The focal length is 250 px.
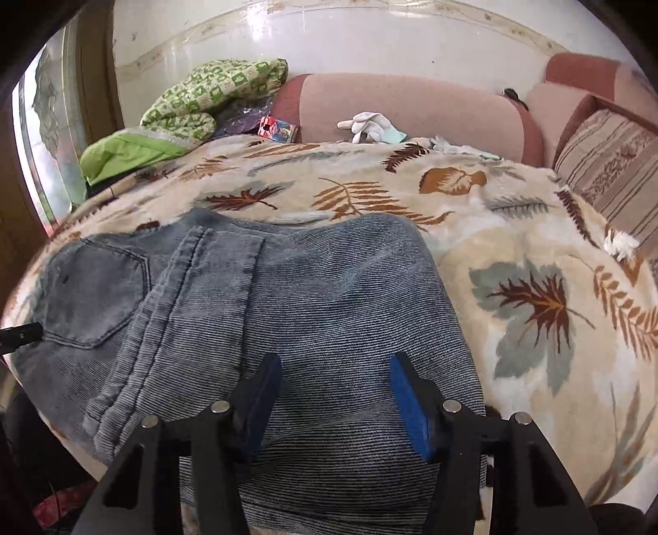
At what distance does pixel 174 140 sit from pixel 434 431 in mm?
735

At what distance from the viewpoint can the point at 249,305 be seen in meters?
0.141

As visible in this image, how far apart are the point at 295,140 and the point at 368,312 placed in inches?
23.89

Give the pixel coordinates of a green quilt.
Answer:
(128, 152)

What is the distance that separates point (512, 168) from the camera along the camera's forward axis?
0.433m

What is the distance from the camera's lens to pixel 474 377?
104 millimetres

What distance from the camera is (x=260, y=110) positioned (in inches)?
22.80

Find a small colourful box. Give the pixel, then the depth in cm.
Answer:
[278, 129], 55.8 cm

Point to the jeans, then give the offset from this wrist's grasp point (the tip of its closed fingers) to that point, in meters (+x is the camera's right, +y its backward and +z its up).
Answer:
(329, 296), offset (-0.004, -0.018, 0.033)

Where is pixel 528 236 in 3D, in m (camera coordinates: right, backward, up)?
(0.235, -0.234, 0.065)

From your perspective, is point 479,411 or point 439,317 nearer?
point 479,411

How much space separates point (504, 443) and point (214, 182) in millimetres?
467

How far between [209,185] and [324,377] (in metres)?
0.383

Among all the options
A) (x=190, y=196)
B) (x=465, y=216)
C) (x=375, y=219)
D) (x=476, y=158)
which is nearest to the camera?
(x=375, y=219)

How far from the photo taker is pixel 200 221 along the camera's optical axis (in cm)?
21.7

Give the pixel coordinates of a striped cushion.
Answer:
(608, 165)

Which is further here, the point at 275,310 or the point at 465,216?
the point at 465,216

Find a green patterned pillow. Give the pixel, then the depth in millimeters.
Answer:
(198, 95), 462 millimeters

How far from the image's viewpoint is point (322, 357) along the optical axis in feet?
0.407

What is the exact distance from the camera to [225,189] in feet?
1.107

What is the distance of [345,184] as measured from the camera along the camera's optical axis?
0.325 meters

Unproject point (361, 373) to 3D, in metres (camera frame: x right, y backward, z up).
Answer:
(0.014, -0.118, -0.040)
